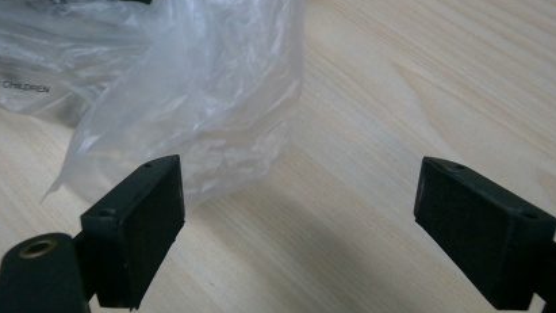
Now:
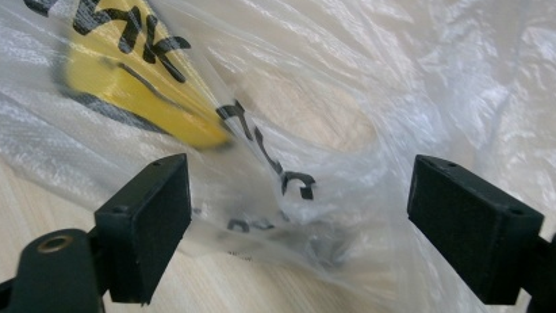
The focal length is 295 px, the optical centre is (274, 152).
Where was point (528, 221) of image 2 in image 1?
on the gripper
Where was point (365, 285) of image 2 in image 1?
[265, 152]
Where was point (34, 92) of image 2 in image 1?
out of view
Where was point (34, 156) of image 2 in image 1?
out of view
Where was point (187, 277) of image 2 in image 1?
[79, 188]
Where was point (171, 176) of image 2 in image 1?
on the gripper
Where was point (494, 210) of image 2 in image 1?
on the gripper
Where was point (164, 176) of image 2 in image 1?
on the gripper
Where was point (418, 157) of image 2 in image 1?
on the gripper
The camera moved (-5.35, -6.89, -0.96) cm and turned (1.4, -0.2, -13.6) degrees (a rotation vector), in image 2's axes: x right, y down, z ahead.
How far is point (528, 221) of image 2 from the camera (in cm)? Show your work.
Same point in image 1: it moves with the camera, so can't triangulate
Estimated depth ≈ 6.3 cm
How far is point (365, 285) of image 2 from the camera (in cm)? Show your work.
Same point in image 1: (265, 152)
Lens distortion: small
Without the rotation = (265, 152) rotated by (-1.4, 0.2, 13.6) degrees = (265, 157)
Disparity in y = 157 - 285 = -128 px
Pixels from centre = 157 - 152 = 5 px
Depth = (focal length × move down - pixels from centre × move ahead) / disparity = (295 × (-6.89) - 5 × (-0.96)) / (-128) = (-2032.55 - (-4.8)) / (-128) = -2027.75 / (-128) = 15.8 cm
